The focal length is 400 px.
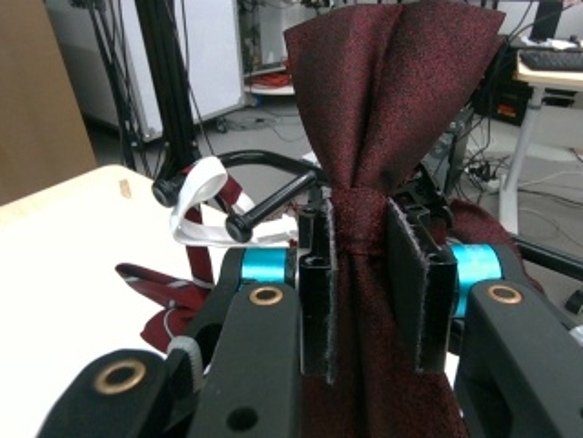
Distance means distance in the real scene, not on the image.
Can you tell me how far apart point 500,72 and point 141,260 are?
8.258ft

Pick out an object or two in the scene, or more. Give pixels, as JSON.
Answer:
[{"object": "dark red bow tie", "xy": [379, 110]}]

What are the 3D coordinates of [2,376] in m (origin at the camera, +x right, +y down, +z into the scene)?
(-0.225, 0.123, 0.324)

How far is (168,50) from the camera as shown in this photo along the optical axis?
1.223 m

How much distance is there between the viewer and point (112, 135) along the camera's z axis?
2.272 meters

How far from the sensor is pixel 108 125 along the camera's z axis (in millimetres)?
2169

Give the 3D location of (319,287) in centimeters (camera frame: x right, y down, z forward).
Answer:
(0.5, 1.2, 7.1)

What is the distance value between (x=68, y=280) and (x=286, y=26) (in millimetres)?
2648

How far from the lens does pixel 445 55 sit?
83mm

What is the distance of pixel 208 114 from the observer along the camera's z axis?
2.358 metres

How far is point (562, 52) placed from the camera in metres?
1.148

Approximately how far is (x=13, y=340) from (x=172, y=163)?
1174 mm

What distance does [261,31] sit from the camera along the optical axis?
9.194 ft

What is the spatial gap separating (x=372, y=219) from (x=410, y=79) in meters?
0.032

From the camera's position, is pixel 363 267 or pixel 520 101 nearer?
pixel 363 267

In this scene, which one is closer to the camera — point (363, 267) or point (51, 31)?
point (363, 267)

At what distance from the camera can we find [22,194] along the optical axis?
1.762m
